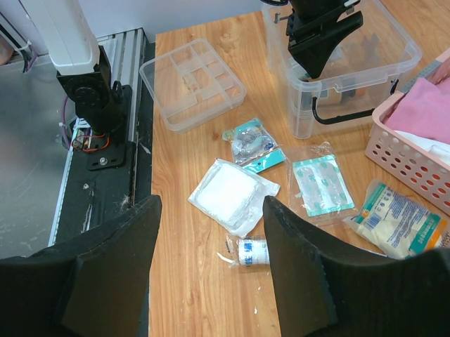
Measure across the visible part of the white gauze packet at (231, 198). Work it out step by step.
Physical size ≈ 8.9 cm
Edge pixels: (216, 220), (249, 172)
Size in pixels = √((249 − 216)² + (220 − 172)²) = 58 px
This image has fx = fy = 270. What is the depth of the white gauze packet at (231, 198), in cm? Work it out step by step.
Distance from the camera = focal length × physical size ÷ size in pixels = 270 × 8.9 ÷ 58 = 41.4 cm
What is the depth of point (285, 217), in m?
0.111
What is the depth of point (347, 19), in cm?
34.5
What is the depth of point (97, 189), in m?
0.458
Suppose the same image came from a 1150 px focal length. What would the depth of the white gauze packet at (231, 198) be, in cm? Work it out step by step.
Distance from the camera = focal length × physical size ÷ size in pixels = 1150 × 8.9 ÷ 58 = 176.5 cm
